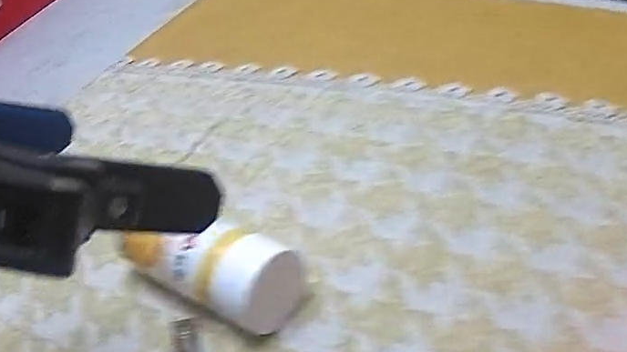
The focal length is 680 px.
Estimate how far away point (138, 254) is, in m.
0.353
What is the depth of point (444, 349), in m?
0.314
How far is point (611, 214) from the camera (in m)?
0.360
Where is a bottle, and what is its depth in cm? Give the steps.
Pixel: (223, 268)
Endpoints: (194, 302), (235, 227)
Size in pixels = √((235 - 194)² + (302 - 227)²) = 85 px
True size ≈ 4.2 cm
Distance from the camera = focal length × true size / size in pixels = 680 × 4.2 / 85 = 33.6 cm
